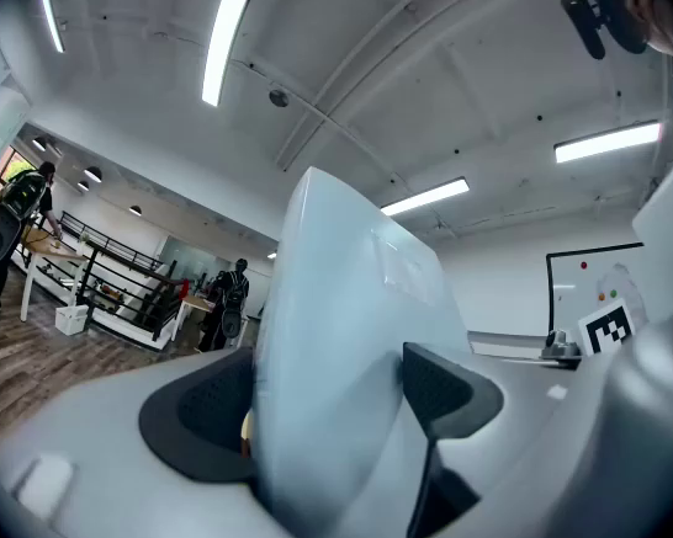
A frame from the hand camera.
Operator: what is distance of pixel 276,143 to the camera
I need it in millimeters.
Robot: Around 2652 millimeters.
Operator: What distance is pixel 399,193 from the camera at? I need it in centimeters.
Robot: Around 308.3 centimeters.
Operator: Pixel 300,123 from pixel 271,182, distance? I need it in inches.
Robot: Around 46.6 inches.
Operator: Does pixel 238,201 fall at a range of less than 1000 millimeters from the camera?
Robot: No.
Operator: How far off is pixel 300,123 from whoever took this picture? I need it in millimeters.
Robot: Around 2086 millimeters.
